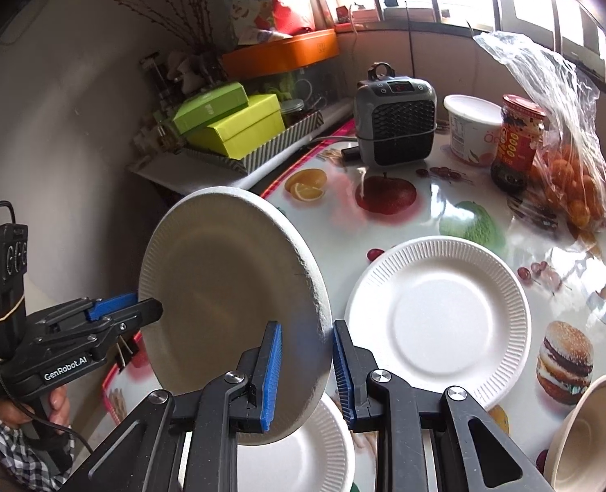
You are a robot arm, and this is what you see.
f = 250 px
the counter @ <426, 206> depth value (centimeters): 29
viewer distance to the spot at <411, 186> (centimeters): 32
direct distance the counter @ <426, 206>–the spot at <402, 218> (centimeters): 4
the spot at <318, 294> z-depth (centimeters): 11
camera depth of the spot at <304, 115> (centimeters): 50
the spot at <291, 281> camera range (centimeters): 12
